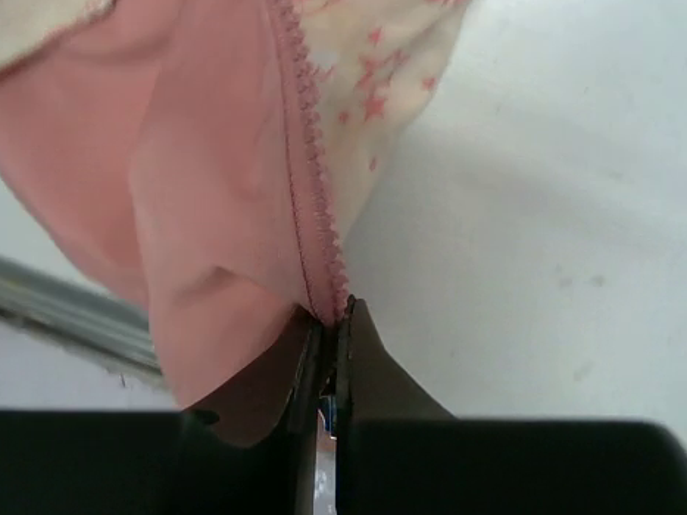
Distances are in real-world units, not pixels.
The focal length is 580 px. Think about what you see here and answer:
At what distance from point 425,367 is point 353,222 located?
91 mm

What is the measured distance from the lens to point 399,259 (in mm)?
284

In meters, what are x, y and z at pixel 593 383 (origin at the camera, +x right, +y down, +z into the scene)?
(0.130, 0.066, 0.296)

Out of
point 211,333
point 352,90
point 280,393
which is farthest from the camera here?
point 352,90

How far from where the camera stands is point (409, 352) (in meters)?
0.304

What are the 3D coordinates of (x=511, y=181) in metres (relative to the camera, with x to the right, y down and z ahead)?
(0.077, -0.035, 0.261)

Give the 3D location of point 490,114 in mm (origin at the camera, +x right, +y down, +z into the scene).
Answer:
(65, -63, 250)

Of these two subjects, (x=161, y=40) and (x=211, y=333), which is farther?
(x=161, y=40)

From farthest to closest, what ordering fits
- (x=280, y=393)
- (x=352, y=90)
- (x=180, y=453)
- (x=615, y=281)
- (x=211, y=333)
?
1. (x=615, y=281)
2. (x=352, y=90)
3. (x=211, y=333)
4. (x=280, y=393)
5. (x=180, y=453)

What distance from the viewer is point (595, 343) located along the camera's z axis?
287 millimetres

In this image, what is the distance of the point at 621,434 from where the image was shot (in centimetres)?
3.3

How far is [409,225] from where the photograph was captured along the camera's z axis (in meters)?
0.276

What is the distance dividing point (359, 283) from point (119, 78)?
148 mm

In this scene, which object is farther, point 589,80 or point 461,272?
point 461,272

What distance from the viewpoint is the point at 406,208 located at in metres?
0.273

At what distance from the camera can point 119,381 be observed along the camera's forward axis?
13.23 inches

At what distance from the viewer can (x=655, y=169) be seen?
0.819 ft

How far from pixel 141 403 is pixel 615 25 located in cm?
31.2

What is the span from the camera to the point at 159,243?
6.80 inches

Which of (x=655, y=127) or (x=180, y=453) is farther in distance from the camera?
(x=655, y=127)

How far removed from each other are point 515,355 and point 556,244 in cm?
6.4

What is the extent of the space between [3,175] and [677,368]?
34.4cm

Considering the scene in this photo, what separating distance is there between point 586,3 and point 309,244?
0.171 m
